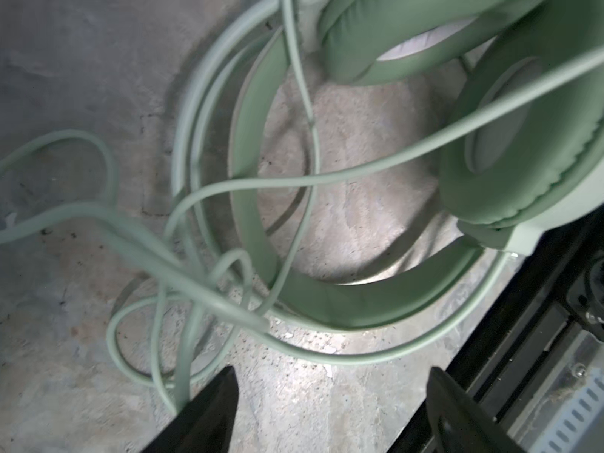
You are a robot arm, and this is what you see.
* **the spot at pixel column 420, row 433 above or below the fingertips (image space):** below
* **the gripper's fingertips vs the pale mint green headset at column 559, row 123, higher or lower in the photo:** lower
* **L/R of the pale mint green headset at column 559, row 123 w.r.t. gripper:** right
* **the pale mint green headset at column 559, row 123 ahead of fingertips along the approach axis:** 0.041 m
